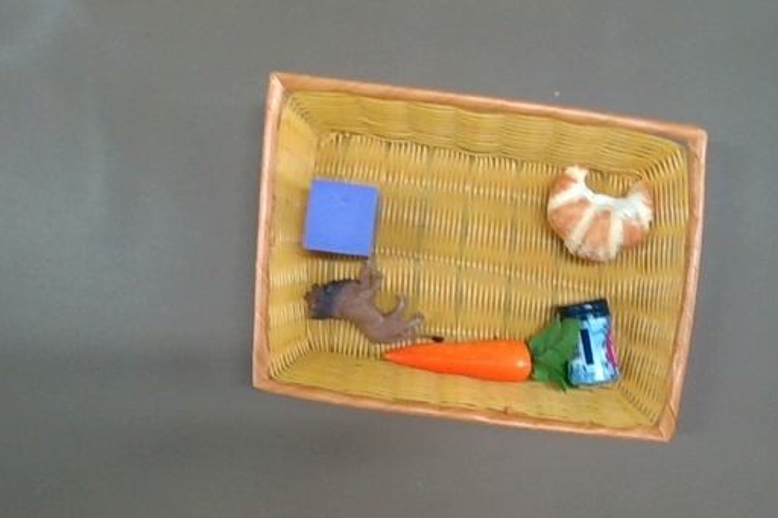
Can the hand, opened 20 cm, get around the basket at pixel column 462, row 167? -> No.
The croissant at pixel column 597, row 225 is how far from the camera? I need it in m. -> ~0.538 m.
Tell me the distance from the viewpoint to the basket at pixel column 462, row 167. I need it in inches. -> ~23.0 in.
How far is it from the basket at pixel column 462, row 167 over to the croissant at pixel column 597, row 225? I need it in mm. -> ~146 mm.
